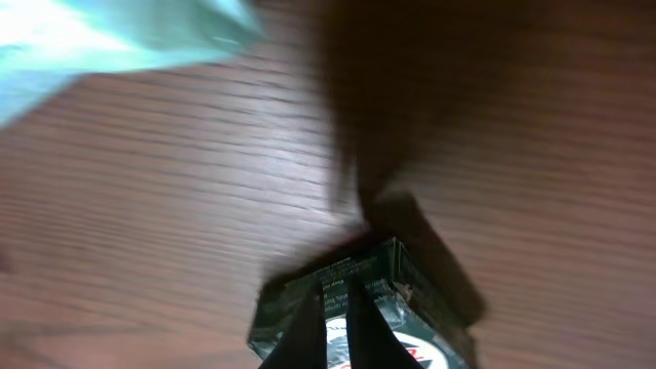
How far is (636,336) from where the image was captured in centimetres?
12.7

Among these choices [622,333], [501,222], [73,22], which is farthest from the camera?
[622,333]

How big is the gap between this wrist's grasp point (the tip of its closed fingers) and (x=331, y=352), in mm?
28

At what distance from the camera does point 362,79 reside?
3.30 inches

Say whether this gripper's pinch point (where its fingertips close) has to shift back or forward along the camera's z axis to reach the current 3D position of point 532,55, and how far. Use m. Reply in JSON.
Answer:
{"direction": "back", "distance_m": 0.018}

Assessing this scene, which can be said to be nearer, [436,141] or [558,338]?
[436,141]

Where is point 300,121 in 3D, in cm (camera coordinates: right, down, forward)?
(-0.7, -1.7, 9.2)

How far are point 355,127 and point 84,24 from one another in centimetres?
7.0

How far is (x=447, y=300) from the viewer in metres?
0.126

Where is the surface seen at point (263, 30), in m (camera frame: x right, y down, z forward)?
(-0.015, -0.037, 0.079)

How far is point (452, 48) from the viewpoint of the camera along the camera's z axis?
78 millimetres

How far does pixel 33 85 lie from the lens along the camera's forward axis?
0.300ft

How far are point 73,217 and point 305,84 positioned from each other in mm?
102

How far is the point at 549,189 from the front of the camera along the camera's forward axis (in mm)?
95

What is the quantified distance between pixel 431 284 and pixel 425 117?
2.50 inches

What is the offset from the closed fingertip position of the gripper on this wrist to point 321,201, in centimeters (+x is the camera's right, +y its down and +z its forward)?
(-0.1, -2.9, 1.1)

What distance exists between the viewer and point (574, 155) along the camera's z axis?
8.9cm

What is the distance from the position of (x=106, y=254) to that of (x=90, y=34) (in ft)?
0.286

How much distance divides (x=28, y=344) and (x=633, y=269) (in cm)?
27.7

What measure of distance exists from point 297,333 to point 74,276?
0.127 metres

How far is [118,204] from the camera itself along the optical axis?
0.115m

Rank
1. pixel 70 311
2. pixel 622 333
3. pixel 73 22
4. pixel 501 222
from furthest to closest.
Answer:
pixel 70 311 > pixel 622 333 > pixel 501 222 > pixel 73 22

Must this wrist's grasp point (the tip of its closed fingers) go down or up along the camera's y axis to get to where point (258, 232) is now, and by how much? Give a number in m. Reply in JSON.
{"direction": "up", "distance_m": 0.018}

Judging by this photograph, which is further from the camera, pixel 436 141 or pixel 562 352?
pixel 562 352

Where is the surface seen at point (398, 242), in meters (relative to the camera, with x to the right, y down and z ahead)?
(0.024, 0.020, 0.111)

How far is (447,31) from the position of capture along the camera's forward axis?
2.99 inches

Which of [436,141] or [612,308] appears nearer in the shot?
[436,141]
